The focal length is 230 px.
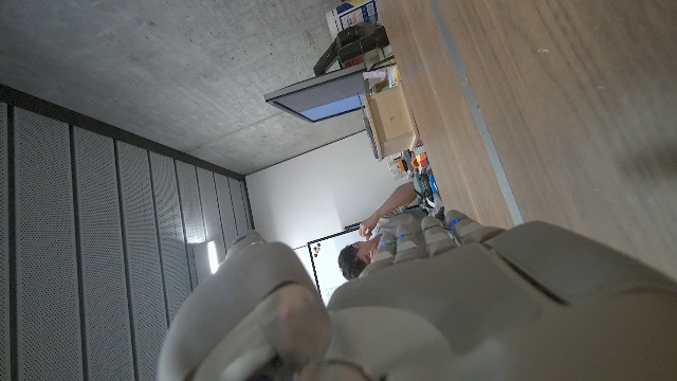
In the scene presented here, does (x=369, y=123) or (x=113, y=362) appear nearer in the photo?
(x=369, y=123)

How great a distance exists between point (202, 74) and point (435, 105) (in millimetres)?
1361

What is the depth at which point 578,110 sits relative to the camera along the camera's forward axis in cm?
13.1

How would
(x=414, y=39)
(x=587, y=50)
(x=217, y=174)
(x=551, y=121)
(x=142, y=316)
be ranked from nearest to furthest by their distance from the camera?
(x=587, y=50), (x=551, y=121), (x=414, y=39), (x=142, y=316), (x=217, y=174)

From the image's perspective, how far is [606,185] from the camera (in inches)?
5.00

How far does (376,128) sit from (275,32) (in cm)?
88.8

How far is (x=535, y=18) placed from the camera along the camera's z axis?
0.14 m

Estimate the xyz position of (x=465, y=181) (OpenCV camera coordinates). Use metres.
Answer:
(0.175, -0.026, 0.325)

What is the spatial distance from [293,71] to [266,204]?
1422 millimetres

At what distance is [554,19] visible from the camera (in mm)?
130

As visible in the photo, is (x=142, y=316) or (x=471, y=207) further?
(x=142, y=316)

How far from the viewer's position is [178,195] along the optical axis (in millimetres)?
1729

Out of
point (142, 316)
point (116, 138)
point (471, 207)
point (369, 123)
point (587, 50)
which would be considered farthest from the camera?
point (116, 138)

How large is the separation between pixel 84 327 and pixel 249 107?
4.438ft

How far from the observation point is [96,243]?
46.73 inches

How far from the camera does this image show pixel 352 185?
2406 millimetres

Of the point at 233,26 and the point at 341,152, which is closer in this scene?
the point at 233,26

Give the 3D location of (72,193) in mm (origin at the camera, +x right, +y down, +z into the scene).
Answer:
(-1321, -42, 1159)

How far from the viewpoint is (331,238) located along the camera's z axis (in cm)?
203.2

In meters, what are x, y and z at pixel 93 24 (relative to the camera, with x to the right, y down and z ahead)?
(-0.962, -0.638, 0.918)

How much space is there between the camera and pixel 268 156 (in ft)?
7.76

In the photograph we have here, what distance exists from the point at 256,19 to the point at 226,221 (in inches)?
60.82

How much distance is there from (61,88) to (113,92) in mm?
185
